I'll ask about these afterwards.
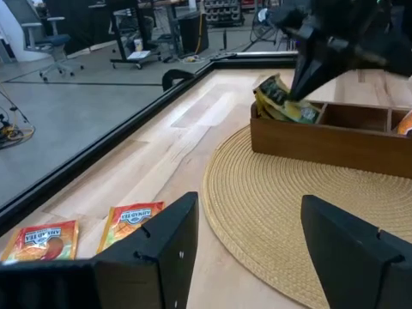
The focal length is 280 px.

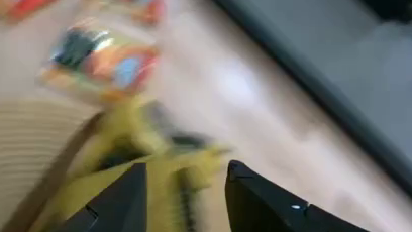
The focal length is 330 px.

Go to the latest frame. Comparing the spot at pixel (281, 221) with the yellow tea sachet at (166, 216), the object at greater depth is the yellow tea sachet at (166, 216).
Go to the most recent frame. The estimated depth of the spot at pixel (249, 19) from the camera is 345mm.
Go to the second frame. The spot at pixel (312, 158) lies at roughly 328mm from the camera.
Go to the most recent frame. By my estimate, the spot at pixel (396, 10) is 2371mm from the camera.
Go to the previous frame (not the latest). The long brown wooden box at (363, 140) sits 291mm from the camera.
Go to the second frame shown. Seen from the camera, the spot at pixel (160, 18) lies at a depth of 308mm.
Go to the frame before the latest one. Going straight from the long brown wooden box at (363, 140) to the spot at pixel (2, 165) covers 2654mm.
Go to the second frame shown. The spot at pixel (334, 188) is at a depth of 325mm.
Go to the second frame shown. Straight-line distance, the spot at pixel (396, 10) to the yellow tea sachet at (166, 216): 2653mm.
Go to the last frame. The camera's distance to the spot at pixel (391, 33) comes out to 2379mm.
